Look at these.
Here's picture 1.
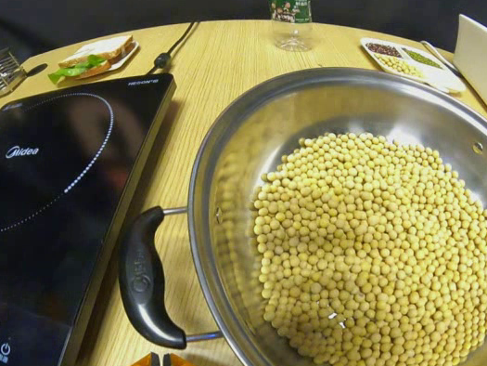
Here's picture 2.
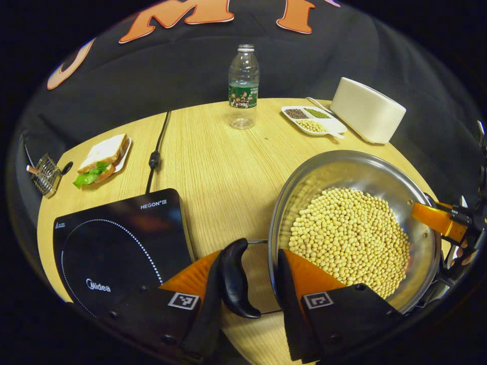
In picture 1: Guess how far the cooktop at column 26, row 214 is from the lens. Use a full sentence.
The cooktop at column 26, row 214 appears at a camera distance of 0.171 m.
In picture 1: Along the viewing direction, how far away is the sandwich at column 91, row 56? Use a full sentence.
The range from the camera to the sandwich at column 91, row 56 is 0.361 m.
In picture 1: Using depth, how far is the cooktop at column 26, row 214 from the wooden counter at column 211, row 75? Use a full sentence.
The wooden counter at column 211, row 75 lies at a distance from the cooktop at column 26, row 214 of about 0.300 m.
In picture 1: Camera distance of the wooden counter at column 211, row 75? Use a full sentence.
The wooden counter at column 211, row 75 sits 0.375 m from the camera.
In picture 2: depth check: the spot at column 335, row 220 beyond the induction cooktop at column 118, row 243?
Yes
